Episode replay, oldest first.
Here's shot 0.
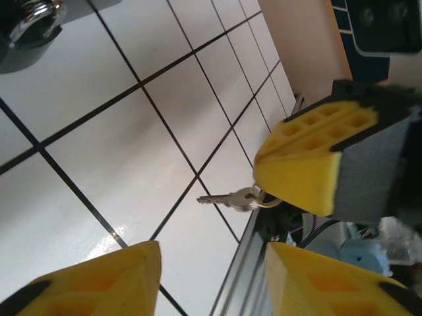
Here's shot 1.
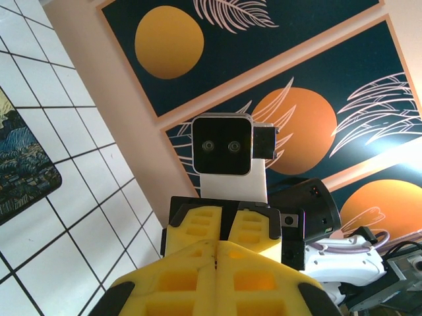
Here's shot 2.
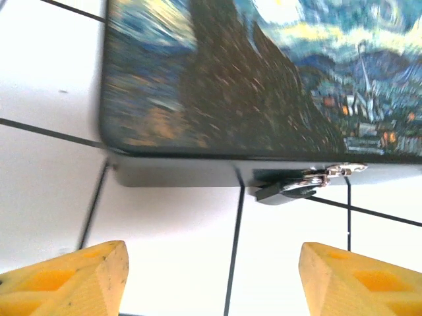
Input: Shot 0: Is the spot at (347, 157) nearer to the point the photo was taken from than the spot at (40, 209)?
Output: Yes
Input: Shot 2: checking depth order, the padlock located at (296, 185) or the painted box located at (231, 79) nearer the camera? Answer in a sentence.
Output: Pretty sure it's the painted box.
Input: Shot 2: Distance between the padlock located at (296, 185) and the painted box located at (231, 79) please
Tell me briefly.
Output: 3.1 inches
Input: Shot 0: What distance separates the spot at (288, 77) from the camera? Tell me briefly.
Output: Looks like 24.2 inches.
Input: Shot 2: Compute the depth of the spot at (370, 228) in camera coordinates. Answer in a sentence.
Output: It's roughly 8.8 inches from the lens.
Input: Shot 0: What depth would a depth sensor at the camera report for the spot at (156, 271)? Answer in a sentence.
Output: The camera is 3.4 inches from the spot at (156, 271).
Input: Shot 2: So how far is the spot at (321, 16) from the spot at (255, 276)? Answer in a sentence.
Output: My estimate is 6.8 inches.
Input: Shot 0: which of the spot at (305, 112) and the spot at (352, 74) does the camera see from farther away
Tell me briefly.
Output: Farther: the spot at (352, 74)
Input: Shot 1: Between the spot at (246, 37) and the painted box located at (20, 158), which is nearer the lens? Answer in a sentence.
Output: It looks like the painted box located at (20, 158) is nearer.
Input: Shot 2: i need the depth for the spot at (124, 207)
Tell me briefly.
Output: Roughly 6.8 inches.
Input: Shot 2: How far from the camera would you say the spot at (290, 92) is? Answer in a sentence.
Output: I'd say 5.0 inches.
